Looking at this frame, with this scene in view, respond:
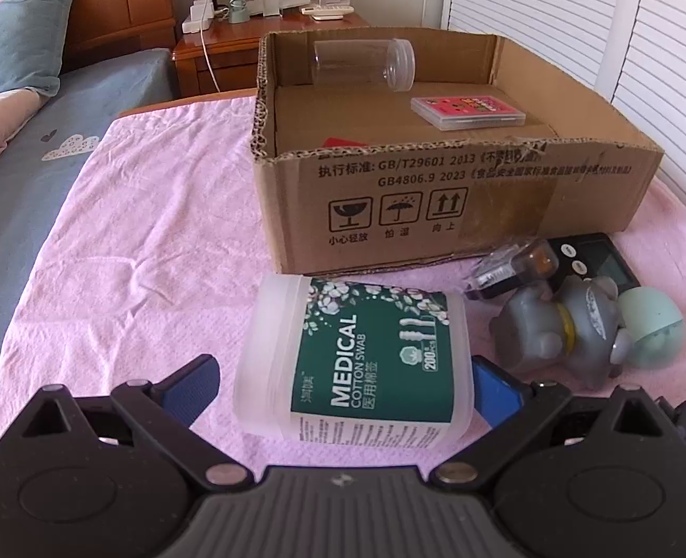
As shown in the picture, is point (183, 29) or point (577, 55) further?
point (183, 29)

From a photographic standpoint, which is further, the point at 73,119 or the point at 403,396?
the point at 73,119

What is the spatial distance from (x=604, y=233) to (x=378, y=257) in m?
0.168

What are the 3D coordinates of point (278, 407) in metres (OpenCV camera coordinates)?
(-0.021, 0.043, 0.124)

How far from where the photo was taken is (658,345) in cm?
15.9

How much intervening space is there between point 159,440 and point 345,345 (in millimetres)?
77

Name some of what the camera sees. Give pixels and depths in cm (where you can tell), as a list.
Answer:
- pink card case (467, 111): 28.5 cm
- clear jar (365, 63)
- cardboard box (451, 192): 17.8 cm
- white medical cotton swab tub (357, 360): 13.1 cm

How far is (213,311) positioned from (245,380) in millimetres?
79

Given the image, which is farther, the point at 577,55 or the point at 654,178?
the point at 577,55

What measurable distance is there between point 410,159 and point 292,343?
0.090 metres

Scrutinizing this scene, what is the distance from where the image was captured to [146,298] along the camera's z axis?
0.199 metres

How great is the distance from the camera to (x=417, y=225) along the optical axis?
191 mm

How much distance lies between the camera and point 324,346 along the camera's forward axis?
0.134 metres

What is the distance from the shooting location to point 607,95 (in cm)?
50.9

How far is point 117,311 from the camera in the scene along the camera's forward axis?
7.53 inches

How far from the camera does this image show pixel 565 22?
1.892 ft

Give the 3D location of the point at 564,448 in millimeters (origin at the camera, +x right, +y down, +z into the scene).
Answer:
(43, 34, 63)

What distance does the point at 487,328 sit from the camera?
0.613 feet
